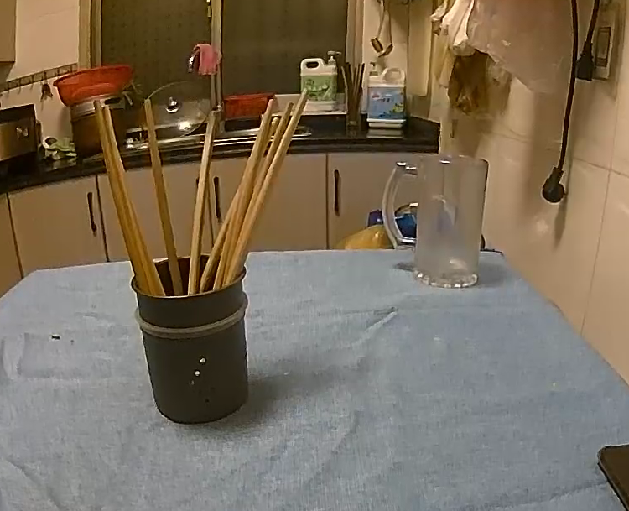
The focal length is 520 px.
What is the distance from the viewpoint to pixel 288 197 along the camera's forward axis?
5.258ft

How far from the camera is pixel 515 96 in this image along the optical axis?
948 millimetres

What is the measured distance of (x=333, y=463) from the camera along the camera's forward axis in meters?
0.307

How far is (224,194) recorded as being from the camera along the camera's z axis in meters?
1.595

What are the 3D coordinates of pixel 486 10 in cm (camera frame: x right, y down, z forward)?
(24.5, -40.0, 71.5)

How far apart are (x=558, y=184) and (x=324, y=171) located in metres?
0.917

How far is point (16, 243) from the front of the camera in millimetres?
1597

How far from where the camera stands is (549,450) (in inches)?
12.04

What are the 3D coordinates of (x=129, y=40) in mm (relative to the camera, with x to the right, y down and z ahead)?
(-809, -964, 2006)

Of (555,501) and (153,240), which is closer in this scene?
(555,501)

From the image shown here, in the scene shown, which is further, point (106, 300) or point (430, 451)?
point (106, 300)

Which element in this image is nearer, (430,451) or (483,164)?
(430,451)

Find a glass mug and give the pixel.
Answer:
(447, 221)

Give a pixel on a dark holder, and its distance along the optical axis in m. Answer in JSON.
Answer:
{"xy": [191, 351], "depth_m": 0.334}

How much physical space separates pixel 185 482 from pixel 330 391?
13.9cm

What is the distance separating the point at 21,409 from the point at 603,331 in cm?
70.8

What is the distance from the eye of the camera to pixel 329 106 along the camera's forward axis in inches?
80.56

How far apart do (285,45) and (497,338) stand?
1.899m

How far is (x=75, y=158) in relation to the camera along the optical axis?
190.1cm
